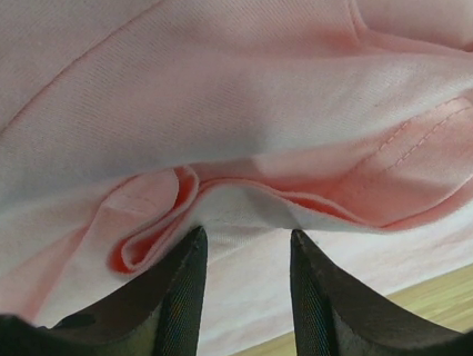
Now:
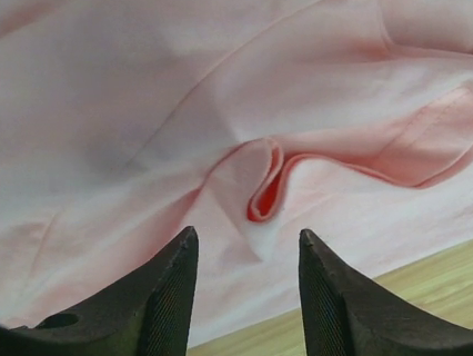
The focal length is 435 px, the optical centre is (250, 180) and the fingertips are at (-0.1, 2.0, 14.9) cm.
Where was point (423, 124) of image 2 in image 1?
[403, 144]
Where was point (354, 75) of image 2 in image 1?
[312, 75]
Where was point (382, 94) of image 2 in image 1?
[350, 104]
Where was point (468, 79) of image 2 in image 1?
[470, 88]
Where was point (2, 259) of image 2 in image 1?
out of view
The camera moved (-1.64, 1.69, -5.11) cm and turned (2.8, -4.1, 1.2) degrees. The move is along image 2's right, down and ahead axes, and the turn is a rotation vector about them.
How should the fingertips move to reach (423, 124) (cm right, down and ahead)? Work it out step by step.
Same point in image 1: (403, 144)
Lens distortion: small
With the camera's turn undone = (403, 144) rotated by (-2.8, 4.1, -1.2) degrees = (438, 161)
Parallax in y = 161 − 124 = 37 px
Pixels from centre = 161 − 180 = -19 px
Depth = (focal length × move down − pixels from centre × move ahead) ÷ parallax = (435 × 1.69 − (-19) × (-5.11)) ÷ 37 = (735.15 − 97.09) ÷ 37 = 638.06 ÷ 37 = 17.2 cm
Right of the camera = (x − centre x) × depth ÷ focal length = (423 − 250) × 17.2 ÷ 435 = 6.8 cm
Down from the camera = (y − centre y) × depth ÷ focal length = (124 − 180) × 17.2 ÷ 435 = -2.2 cm
From the fingertips = (right, down, depth) − fingertips = (6.8, -2.2, 17.2) − (-0.1, 2.0, 14.9) = (6.9, -4.2, 2.3) cm
Would the fingertips close on that exact spot? no
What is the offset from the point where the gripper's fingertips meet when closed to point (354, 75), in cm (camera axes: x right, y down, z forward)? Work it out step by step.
Same point in image 1: (312, 75)
Lens distortion: small
With the camera's turn undone = (312, 75) rotated by (-2.8, 4.1, -1.2) degrees = (341, 94)
Parallax in y = 94 − 75 = 19 px
Pixels from centre = 94 − 180 = -86 px
Depth = (focal length × move down − pixels from centre × move ahead) ÷ parallax = (435 × 1.69 − (-86) × (-5.11)) ÷ 19 = (735.15 − 439.46) ÷ 19 = 295.69 ÷ 19 = 15.6 cm
Right of the camera = (x − centre x) × depth ÷ focal length = (354 − 250) × 15.6 ÷ 435 = 3.7 cm
Down from the camera = (y − centre y) × depth ÷ focal length = (75 − 180) × 15.6 ÷ 435 = -3.8 cm
From the fingertips = (right, down, depth) − fingertips = (3.7, -3.8, 15.6) − (-0.1, 2.0, 14.9) = (3.8, -5.8, 0.7) cm
Would the fingertips close on that exact spot? no
